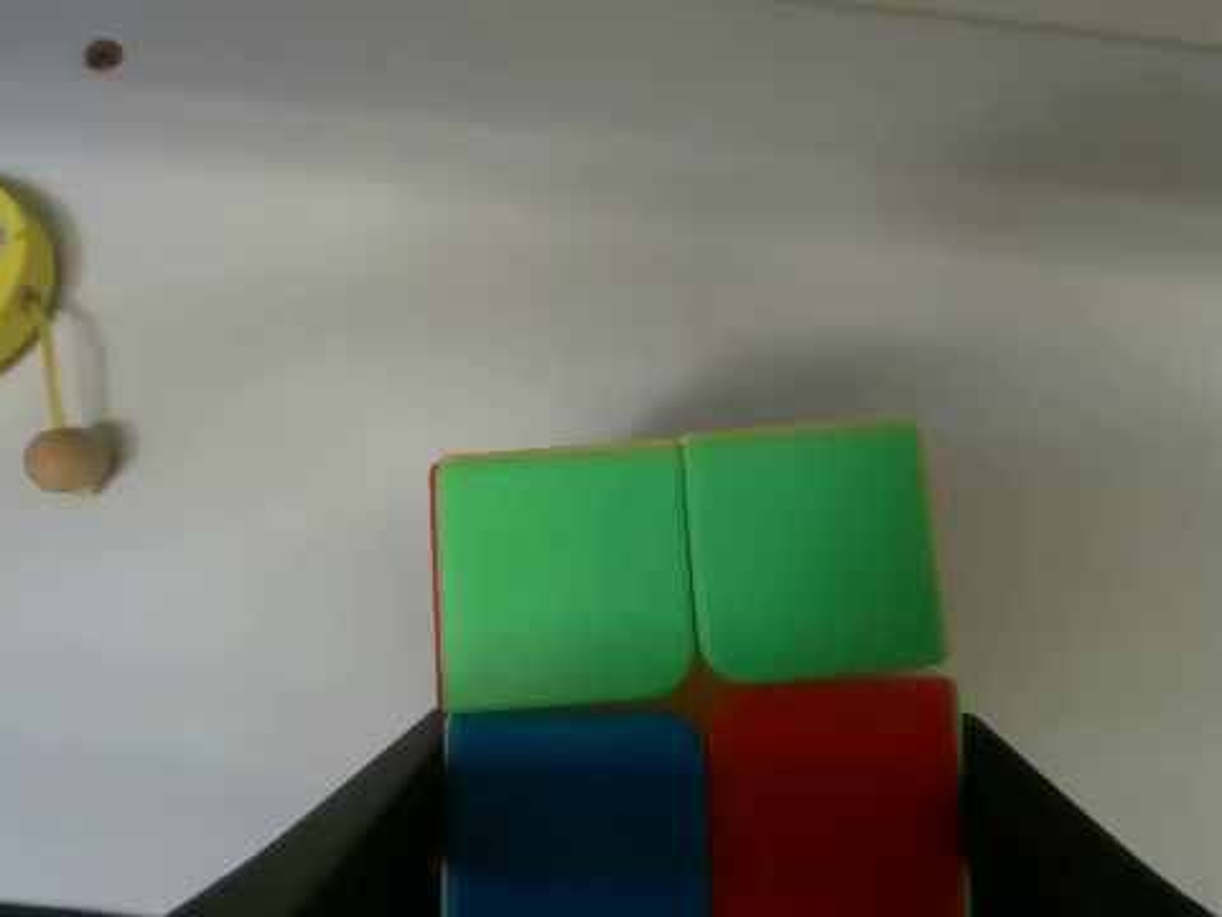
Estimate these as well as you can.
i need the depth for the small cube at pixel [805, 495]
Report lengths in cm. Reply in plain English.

From the viewpoint of this photo, the small cube at pixel [805, 495] is 8.4 cm away.

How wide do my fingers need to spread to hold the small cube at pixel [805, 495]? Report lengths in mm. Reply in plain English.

The real-world width of the small cube at pixel [805, 495] is close to 24 mm.

